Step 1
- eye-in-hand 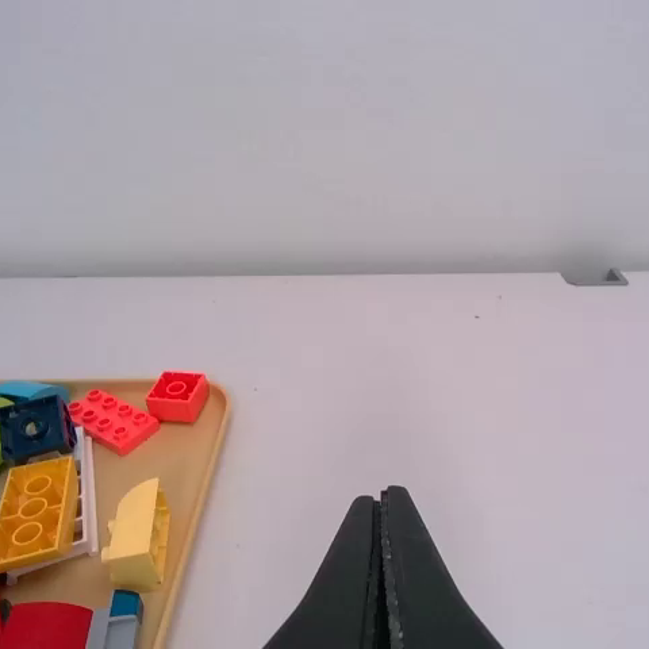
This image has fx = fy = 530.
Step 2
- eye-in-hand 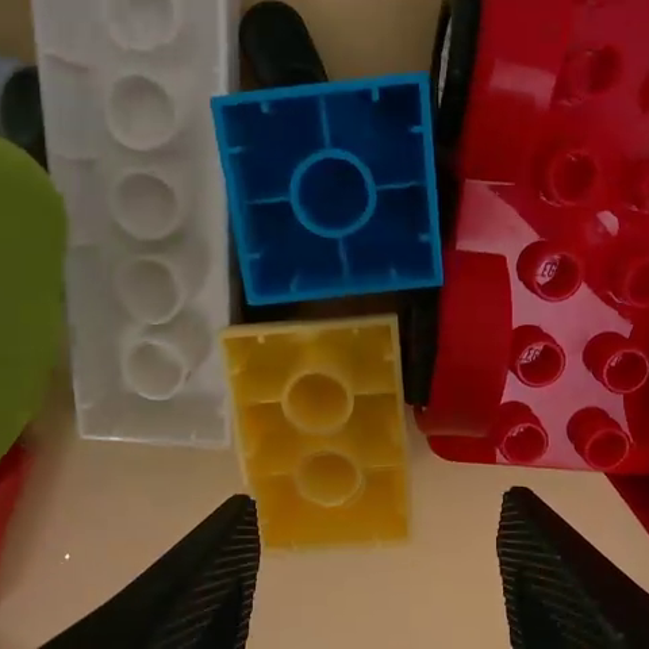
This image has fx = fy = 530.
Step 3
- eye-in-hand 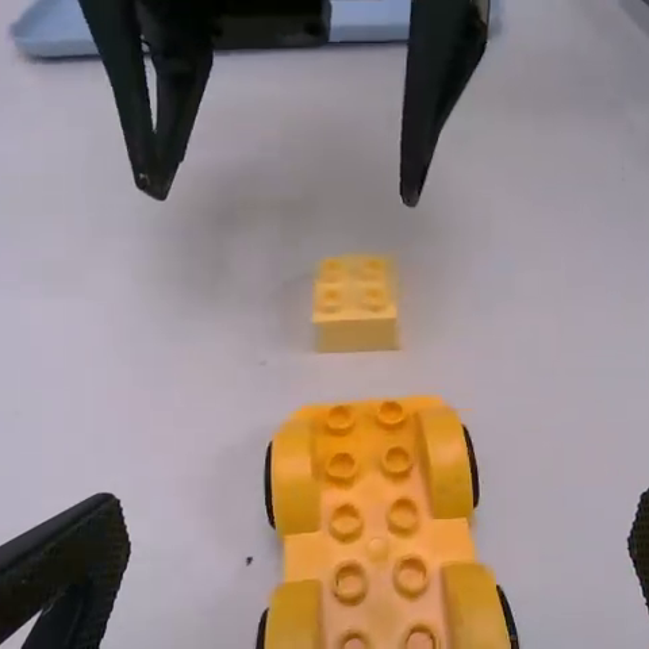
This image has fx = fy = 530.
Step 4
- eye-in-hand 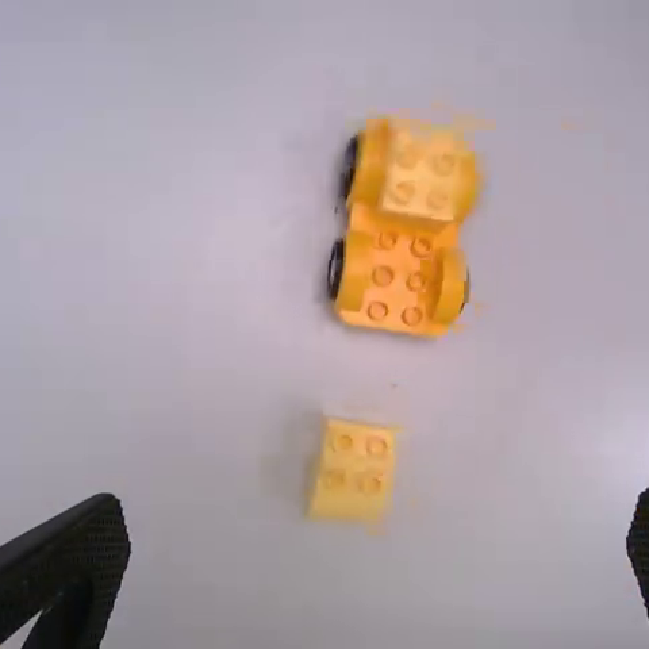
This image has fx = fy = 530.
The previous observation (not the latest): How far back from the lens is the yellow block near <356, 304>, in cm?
About 20.6 centimeters.

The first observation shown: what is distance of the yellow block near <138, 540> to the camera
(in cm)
About 26.0 centimeters.

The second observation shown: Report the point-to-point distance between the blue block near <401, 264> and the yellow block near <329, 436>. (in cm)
About 3.5 centimeters.

